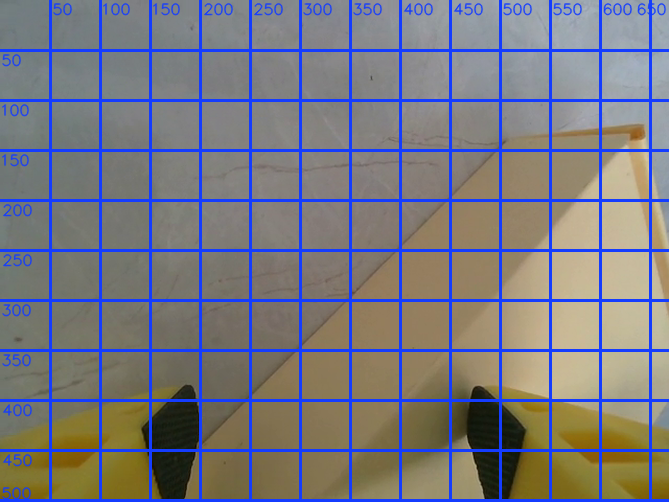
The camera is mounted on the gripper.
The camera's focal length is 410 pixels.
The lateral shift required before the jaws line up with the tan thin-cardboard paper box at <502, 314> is 4.0 centimeters to the right.
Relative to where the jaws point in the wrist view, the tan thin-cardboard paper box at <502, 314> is 1.7 centimeters up.
